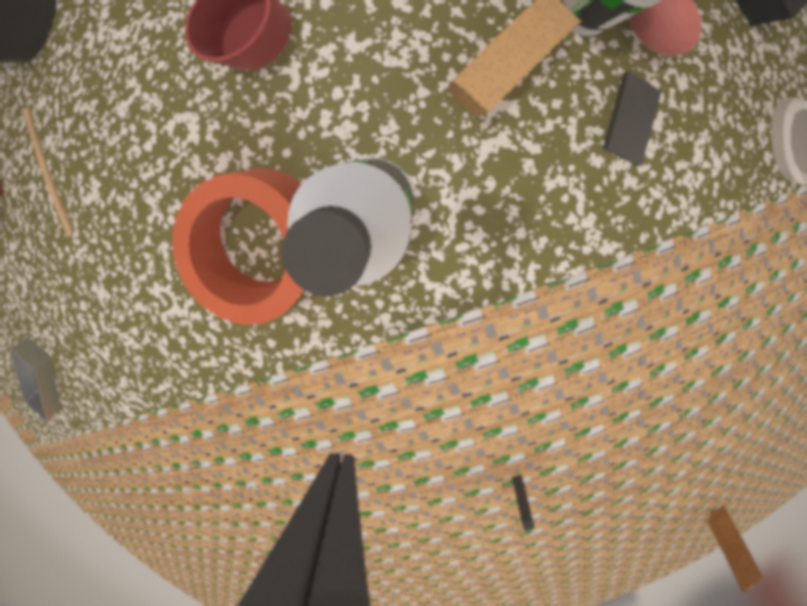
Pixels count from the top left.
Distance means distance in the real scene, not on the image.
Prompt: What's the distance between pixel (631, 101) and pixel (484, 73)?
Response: 12.5 centimetres

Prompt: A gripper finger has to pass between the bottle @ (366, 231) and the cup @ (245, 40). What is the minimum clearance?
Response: 10.1 centimetres

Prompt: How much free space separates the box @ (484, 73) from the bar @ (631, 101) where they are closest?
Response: 5.8 centimetres

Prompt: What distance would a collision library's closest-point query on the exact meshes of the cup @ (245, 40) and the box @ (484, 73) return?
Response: 12.0 centimetres

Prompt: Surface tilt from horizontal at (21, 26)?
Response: 89°

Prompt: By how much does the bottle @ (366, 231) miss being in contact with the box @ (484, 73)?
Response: 6.2 centimetres

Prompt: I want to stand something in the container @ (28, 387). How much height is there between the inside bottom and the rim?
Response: 3.5 centimetres

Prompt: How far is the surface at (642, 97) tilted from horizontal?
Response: 0°

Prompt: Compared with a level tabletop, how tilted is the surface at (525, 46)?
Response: 0°

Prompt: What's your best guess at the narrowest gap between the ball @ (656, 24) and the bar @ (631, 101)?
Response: 2.5 centimetres

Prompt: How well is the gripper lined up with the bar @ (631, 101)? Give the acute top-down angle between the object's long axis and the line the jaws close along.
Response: 77°

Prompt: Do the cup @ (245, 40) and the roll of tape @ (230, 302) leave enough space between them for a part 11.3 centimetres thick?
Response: No

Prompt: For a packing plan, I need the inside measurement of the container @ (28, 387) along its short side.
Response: 6.3 centimetres

